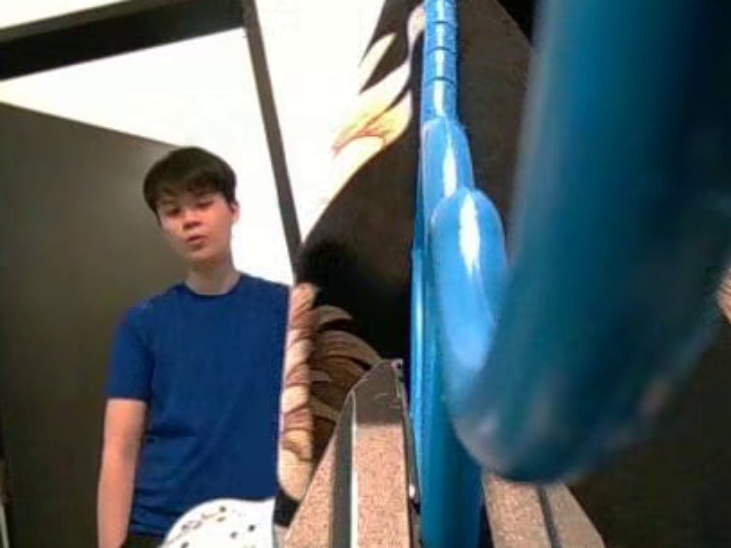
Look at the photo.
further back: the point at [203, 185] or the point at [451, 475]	The point at [203, 185].
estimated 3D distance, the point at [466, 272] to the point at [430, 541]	29 millimeters.
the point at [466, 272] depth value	64 millimeters.
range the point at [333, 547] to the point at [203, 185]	1170 millimeters.
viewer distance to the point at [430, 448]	73 millimeters.
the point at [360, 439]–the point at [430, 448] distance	9 millimeters.
